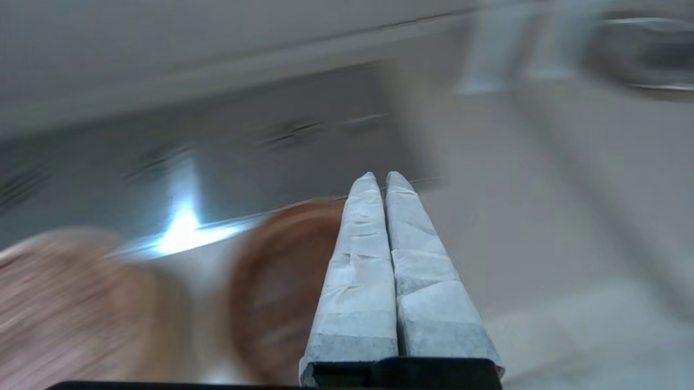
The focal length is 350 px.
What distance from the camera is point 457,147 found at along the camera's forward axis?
2.104 ft

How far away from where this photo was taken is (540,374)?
43.8 cm

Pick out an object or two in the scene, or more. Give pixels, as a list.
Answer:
- dark-floored basket [277, 281]

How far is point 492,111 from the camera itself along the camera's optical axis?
674 millimetres

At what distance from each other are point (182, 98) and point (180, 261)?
390 millimetres

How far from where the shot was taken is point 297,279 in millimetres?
449

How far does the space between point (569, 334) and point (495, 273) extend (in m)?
0.12

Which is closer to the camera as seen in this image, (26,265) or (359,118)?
(26,265)

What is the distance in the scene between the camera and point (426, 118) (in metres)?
0.69

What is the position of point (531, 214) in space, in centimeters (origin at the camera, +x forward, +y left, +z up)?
(55.4, -29.0, -2.9)

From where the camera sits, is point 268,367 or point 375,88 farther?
point 375,88

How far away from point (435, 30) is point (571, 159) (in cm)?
41.8

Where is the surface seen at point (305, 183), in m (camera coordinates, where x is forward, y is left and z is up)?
(0.637, 0.079, 0.023)

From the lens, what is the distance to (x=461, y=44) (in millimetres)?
780

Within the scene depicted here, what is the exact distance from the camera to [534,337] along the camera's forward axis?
1.512 feet

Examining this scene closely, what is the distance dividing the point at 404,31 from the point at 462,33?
0.13 m

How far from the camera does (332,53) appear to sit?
2.595 feet

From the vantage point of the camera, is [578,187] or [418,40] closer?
[578,187]
